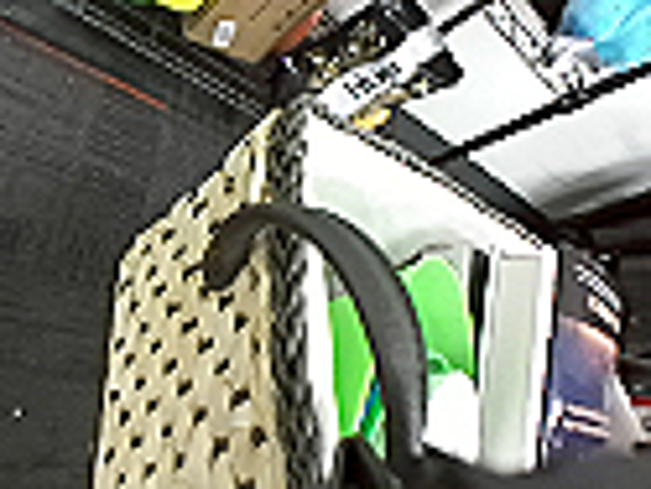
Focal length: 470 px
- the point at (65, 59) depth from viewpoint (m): 0.797
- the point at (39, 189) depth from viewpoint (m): 0.708
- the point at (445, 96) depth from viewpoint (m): 1.423
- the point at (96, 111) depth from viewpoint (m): 0.815
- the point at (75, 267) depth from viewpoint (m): 0.717
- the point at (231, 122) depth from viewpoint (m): 1.054
